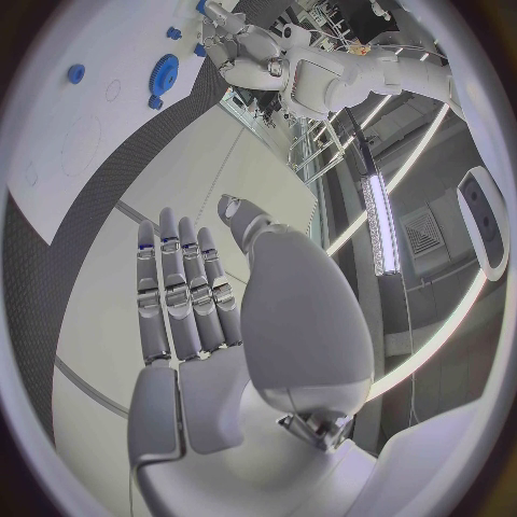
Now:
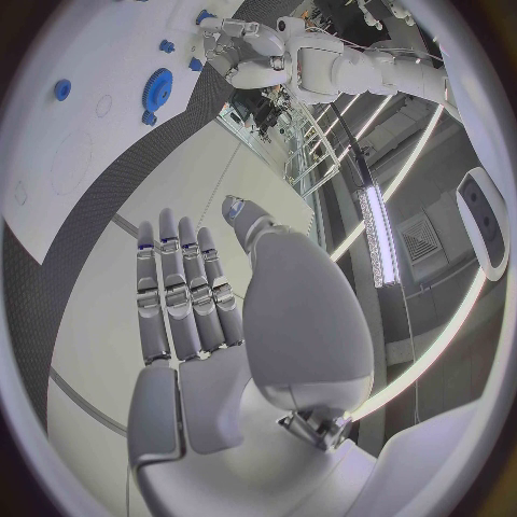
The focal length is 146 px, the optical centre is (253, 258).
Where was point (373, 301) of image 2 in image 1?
[373, 291]
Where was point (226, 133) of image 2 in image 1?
[229, 117]
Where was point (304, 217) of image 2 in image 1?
[307, 204]
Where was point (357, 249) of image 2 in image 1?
[359, 238]
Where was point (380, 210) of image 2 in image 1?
[383, 201]
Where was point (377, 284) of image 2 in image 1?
[378, 274]
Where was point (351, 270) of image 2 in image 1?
[353, 260]
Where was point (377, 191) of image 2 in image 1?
[380, 180]
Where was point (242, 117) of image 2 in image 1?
[246, 102]
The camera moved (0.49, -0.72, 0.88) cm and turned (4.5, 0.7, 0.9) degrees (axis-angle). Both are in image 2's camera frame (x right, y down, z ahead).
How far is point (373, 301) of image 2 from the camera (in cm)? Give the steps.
Same point in image 1: (373, 291)
Lens distortion: too large to triangulate
Depth by eye ≈ 173.9 cm
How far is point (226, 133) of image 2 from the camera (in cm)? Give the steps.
Same point in image 1: (229, 117)
Lens distortion: too large to triangulate
Depth by eye ≈ 119.9 cm
